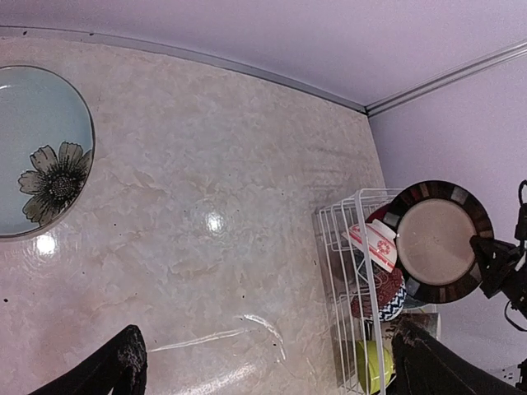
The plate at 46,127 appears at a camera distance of 25.7 centimeters.
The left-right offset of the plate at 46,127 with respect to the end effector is 24.6 centimeters left.
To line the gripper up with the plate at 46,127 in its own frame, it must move 4.6 centimeters up.
